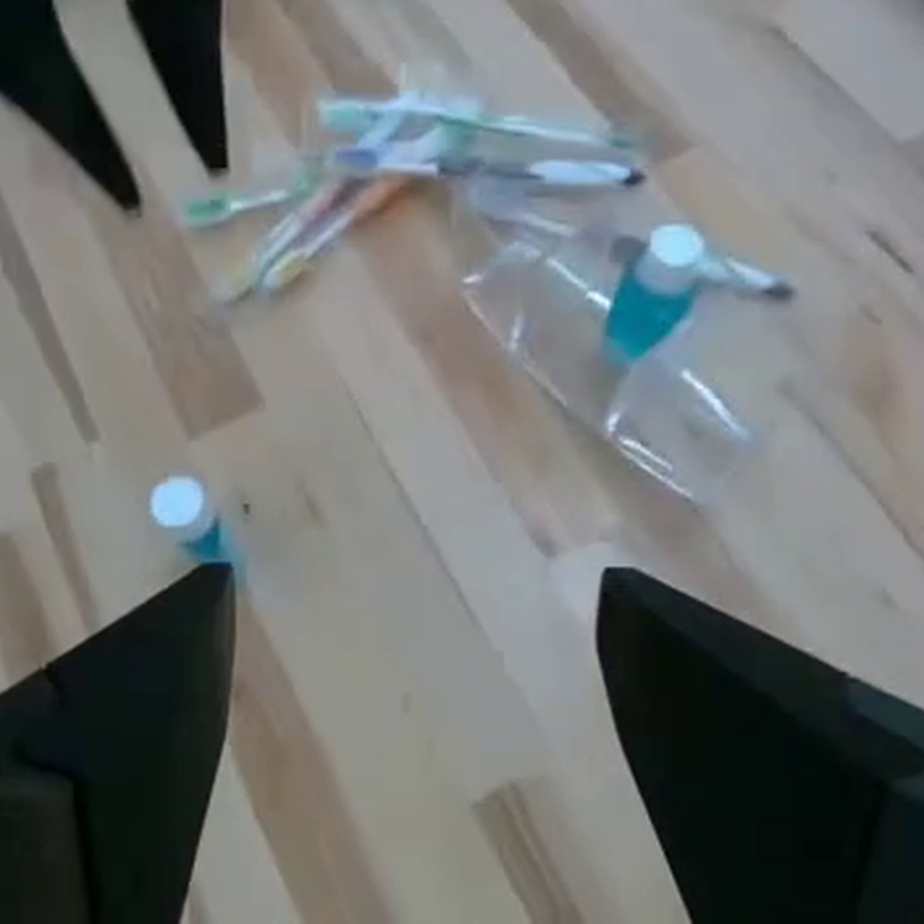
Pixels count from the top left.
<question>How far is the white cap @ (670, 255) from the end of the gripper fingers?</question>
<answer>About 12.2 in.</answer>
